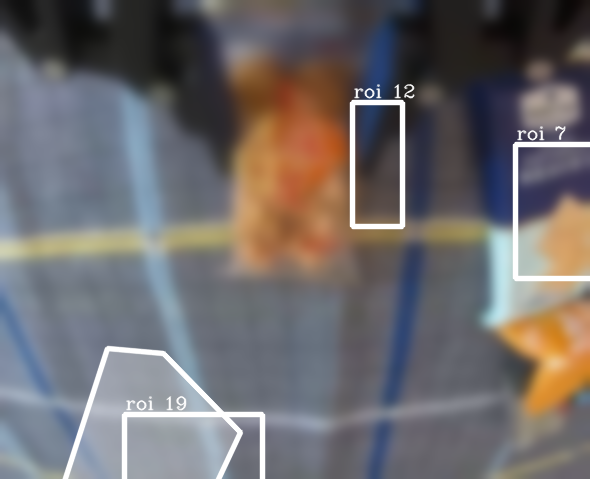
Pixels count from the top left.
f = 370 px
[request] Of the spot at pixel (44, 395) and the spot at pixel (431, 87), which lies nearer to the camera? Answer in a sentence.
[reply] Comparing the spot at pixel (44, 395) and the spot at pixel (431, 87), the smaller distance from the camera belongs to the spot at pixel (431, 87).
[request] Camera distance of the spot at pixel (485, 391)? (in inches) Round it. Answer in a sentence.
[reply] Relative to the camera, the spot at pixel (485, 391) sits at a depth of 7 inches.
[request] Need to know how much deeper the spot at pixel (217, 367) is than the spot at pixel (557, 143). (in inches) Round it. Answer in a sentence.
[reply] The spot at pixel (217, 367) sits deeper in the scene than the spot at pixel (557, 143), by 2 inches.
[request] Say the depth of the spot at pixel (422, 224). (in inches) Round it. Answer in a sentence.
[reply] Looking through the camera, the spot at pixel (422, 224) is about 6 inches away.
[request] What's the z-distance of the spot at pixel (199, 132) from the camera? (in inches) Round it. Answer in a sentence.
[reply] The z-distance from the camera to the spot at pixel (199, 132) is 4 inches.
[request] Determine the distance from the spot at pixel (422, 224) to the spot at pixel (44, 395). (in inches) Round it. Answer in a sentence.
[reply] distance from the spot at pixel (422, 224) to the spot at pixel (44, 395) is roughly 9 inches
